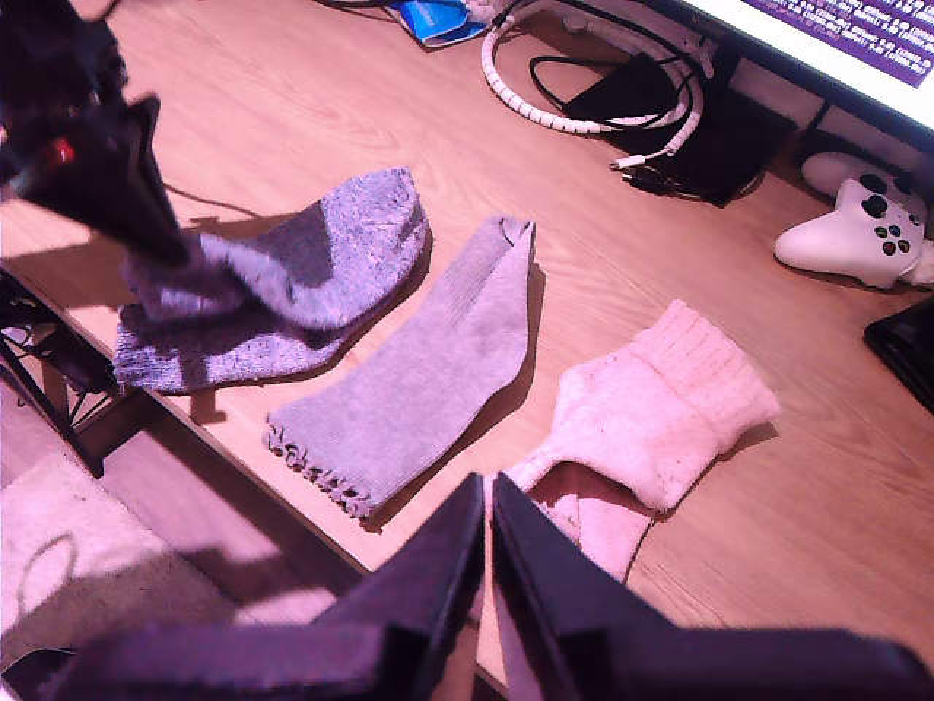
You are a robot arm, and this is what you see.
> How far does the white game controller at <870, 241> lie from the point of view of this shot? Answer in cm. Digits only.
53.0
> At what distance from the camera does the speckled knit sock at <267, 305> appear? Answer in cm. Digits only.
42.1
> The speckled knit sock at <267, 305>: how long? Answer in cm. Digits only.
21.5
